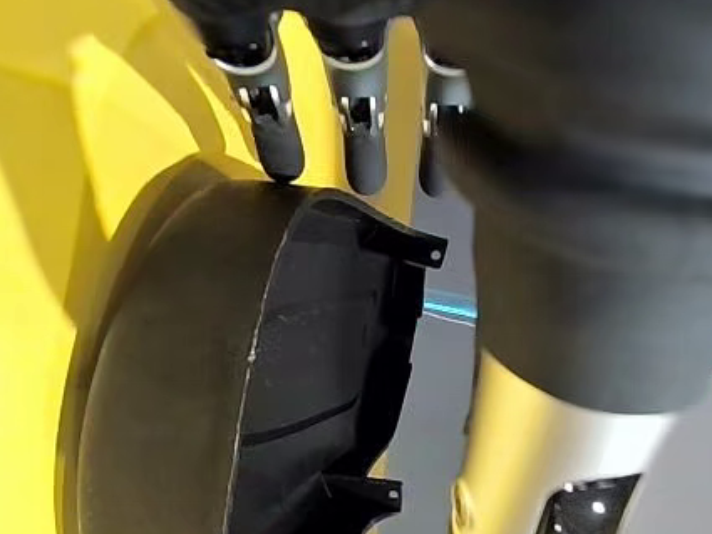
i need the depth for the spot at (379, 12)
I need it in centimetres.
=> 6.9cm
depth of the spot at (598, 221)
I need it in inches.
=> 1.8in
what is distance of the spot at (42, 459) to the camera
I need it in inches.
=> 5.6in
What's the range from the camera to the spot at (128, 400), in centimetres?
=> 13.1cm
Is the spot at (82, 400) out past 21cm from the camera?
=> No
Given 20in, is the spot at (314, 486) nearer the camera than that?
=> Yes
